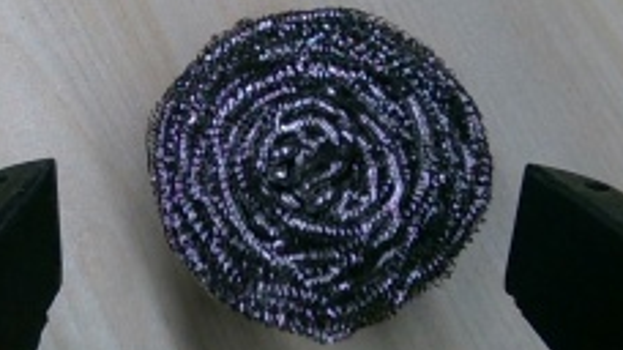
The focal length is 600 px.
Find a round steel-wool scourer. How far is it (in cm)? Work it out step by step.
Pixel: (321, 173)
Endpoints: (192, 272), (438, 63)
Size in pixels = √((438 − 192)² + (272 − 63)²) = 323 px
Actual size ≈ 5.6 cm
Depth = focal length × actual size / size in pixels = 600 × 5.6 / 323 = 10.4 cm
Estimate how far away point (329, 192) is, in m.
0.097
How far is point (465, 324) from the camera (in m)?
0.131
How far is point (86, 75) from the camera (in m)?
0.139
